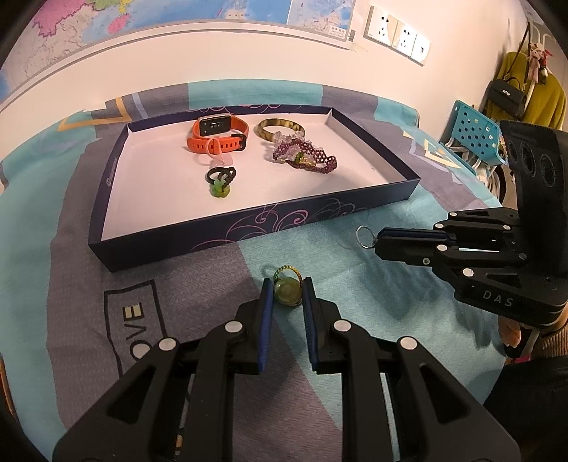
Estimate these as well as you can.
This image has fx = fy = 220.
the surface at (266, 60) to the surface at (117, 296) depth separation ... 19 cm.
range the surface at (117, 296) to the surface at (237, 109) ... 25 cm.
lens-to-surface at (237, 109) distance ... 25 cm.
